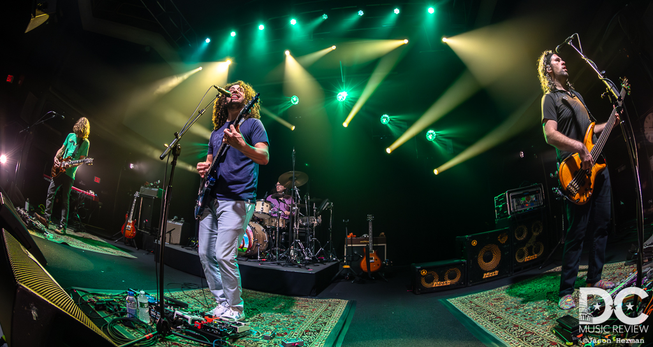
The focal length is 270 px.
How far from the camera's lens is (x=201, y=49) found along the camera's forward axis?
5.79 meters

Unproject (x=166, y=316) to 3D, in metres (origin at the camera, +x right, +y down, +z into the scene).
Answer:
(-1.25, 1.12, 2.09)

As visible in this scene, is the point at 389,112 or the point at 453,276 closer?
the point at 453,276

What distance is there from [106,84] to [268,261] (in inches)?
140

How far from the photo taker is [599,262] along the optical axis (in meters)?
2.10

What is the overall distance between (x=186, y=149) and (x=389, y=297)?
3990 millimetres

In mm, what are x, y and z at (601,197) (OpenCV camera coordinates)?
(2148, 189, 2088)

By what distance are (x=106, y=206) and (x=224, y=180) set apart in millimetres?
1434

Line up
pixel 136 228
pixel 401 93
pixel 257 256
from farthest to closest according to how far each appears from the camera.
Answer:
pixel 401 93 → pixel 257 256 → pixel 136 228

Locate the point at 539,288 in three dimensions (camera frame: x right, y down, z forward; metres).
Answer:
(2.28, 1.23, 2.86)

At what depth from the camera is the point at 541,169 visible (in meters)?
3.26

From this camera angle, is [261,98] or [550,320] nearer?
[550,320]

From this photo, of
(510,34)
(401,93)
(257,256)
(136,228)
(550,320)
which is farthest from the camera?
(401,93)

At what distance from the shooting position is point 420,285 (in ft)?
12.5

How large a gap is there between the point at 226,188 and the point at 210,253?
0.58 meters

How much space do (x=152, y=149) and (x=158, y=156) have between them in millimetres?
109

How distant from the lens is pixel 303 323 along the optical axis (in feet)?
8.47

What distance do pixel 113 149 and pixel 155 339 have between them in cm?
201

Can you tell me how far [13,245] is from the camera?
1443mm

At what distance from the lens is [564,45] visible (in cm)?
256

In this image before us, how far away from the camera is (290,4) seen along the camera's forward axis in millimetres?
5672

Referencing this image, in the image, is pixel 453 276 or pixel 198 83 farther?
pixel 198 83

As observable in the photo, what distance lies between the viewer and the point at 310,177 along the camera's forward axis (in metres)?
8.27
